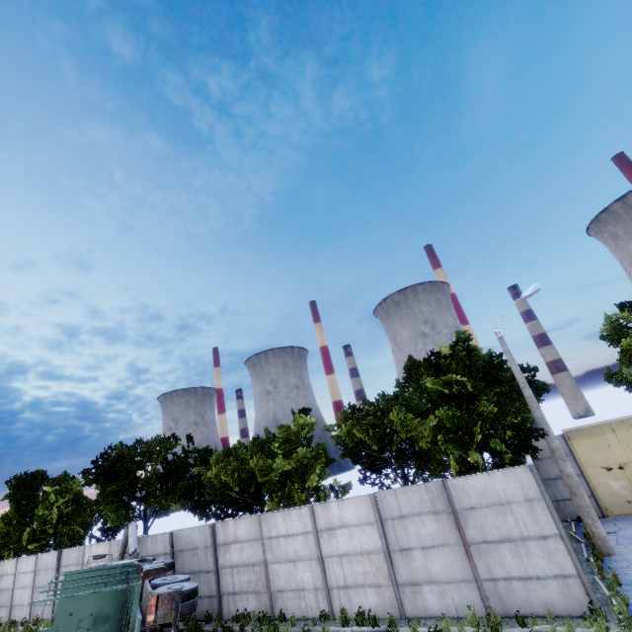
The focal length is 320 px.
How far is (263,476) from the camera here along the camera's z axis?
17562 millimetres

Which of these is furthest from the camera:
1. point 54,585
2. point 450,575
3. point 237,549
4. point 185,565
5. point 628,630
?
point 54,585

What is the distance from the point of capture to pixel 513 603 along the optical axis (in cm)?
926

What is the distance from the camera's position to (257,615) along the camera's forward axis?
13.0 meters

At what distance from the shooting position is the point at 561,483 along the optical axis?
619 inches

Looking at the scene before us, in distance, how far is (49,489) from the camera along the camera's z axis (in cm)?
2703

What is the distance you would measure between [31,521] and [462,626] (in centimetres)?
3869

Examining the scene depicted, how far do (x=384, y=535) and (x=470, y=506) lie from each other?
3295 mm

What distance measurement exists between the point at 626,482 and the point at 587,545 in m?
4.58

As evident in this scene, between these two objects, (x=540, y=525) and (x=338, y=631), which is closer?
(x=540, y=525)

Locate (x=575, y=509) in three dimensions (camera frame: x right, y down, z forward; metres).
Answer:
(12.51, 9.32, 15.25)

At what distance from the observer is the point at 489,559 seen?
9773 millimetres

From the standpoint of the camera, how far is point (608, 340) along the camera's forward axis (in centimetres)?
2747

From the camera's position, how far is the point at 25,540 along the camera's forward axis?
24.3m

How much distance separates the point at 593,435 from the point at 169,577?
19731mm

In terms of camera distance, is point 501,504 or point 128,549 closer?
point 501,504

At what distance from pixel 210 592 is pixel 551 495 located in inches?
670

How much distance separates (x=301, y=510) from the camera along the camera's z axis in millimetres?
13141

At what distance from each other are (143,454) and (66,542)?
8.80m

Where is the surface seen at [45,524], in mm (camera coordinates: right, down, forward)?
(-21568, 16678, 25234)

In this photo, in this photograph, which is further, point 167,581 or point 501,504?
point 167,581

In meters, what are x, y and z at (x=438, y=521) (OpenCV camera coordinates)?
(4.21, 7.06, 10.83)

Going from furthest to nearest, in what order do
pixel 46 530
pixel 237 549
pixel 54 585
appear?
pixel 46 530 > pixel 54 585 > pixel 237 549
